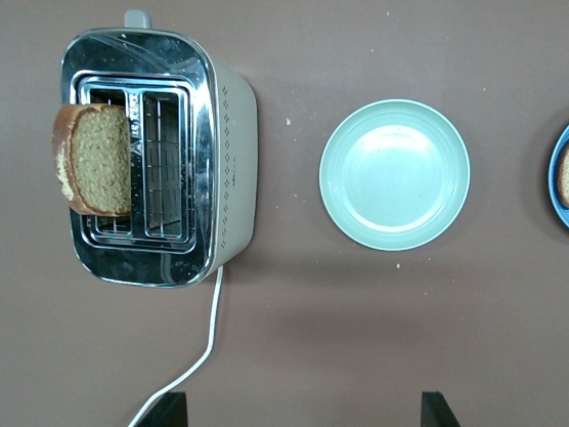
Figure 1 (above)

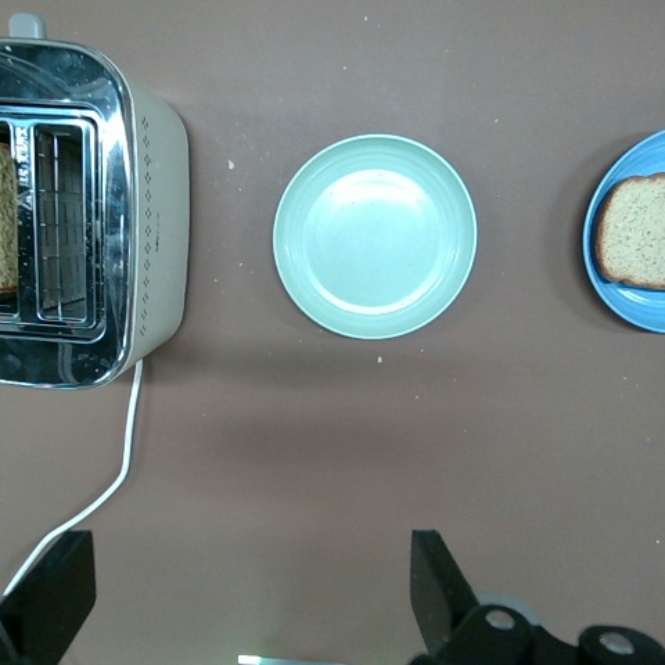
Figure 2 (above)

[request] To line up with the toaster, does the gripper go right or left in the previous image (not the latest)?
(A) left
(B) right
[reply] A
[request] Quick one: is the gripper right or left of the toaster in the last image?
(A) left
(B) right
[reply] B
